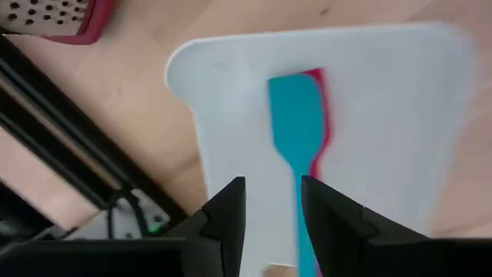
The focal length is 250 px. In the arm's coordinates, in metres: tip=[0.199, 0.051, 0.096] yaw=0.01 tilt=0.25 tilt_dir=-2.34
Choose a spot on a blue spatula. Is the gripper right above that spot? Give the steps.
Blue spatula: pixel (298, 122)
Where the gripper would land: (282, 113)
Offset right in the picture ≈ 0.012 m
Offset up in the picture ≈ -0.006 m
Picture right, in the arm's axes = (cos(yaw), sin(yaw)) = (cos(0.01), sin(0.01)) = (1.000, 0.010)
Picture up, in the arm's axes = (-sin(yaw), cos(yaw)) = (-0.010, 1.000)
Move = offset right · picture right + offset up · picture up = 0.012 · (1.000, 0.010) + (-0.006) · (-0.010, 1.000) = (0.012, -0.006) m
Target = tip + move = (0.199, 0.051) + (0.012, -0.006) = (0.211, 0.045) m
Length of the move = √(0.012² + (-0.006)²) = 0.013 m
Lined up (within 0.02 m)? 0.013 < 0.02, so yes
